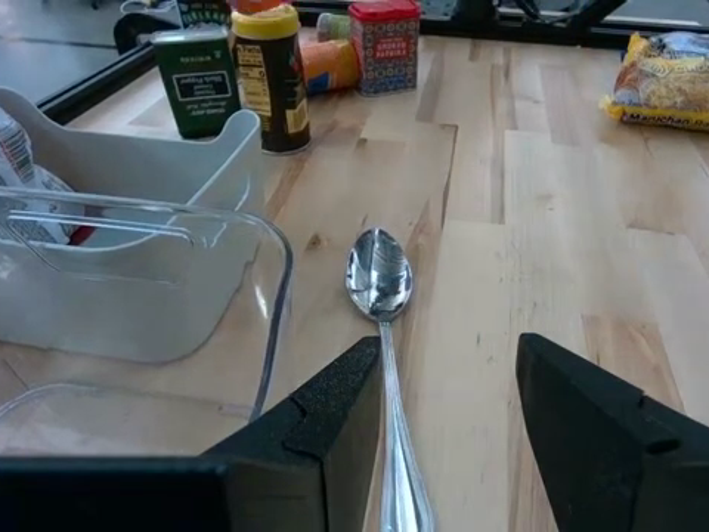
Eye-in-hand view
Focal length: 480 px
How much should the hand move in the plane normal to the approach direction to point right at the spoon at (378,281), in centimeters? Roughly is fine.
left 3, then down 4
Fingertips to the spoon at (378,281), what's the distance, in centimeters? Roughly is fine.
16
